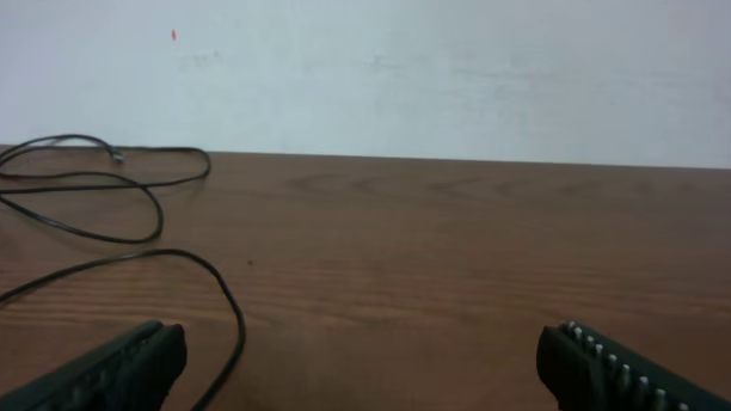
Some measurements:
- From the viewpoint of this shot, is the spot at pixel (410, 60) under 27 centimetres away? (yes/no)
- no
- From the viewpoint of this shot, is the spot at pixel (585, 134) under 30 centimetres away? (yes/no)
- no
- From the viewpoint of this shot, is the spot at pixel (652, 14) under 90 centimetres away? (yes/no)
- yes
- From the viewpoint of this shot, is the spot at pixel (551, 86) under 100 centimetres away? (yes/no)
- yes
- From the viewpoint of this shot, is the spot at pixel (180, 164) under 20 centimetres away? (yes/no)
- no
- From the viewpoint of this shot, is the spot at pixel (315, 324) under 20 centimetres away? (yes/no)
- no
